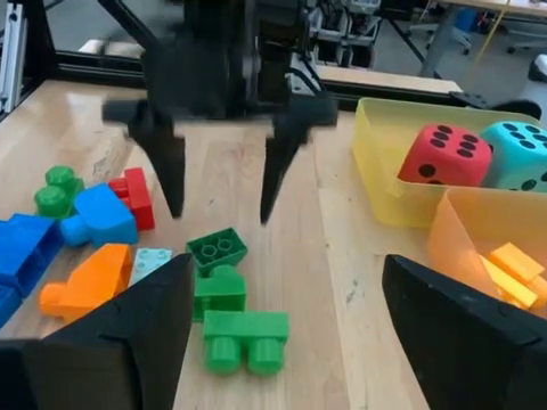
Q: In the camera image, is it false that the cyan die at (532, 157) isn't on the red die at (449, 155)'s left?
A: no
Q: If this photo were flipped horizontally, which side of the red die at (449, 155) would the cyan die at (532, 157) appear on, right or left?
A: left
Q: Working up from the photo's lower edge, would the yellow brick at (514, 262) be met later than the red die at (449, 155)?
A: no
